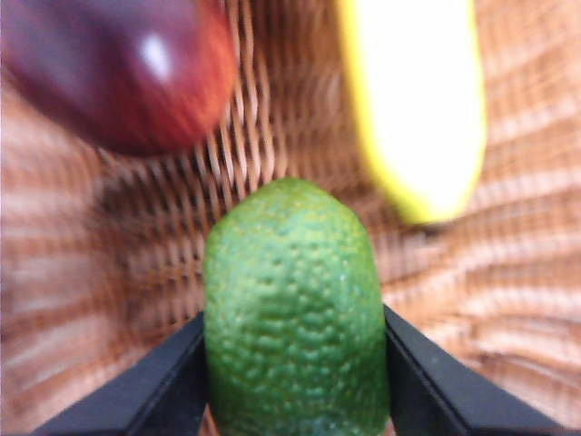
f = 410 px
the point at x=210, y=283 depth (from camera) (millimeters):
95
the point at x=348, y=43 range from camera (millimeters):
146
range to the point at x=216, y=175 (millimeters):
171
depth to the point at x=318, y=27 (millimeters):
173
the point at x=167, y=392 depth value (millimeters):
84
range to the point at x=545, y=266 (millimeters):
158
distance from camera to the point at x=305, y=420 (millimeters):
83
